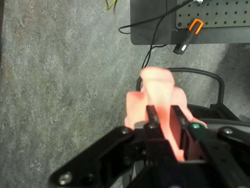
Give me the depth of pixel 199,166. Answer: 0.3 ft.
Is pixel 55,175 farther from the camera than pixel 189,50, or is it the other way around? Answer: Pixel 189,50.
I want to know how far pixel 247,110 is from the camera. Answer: 4.3 ft.
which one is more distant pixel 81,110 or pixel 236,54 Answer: Pixel 81,110.
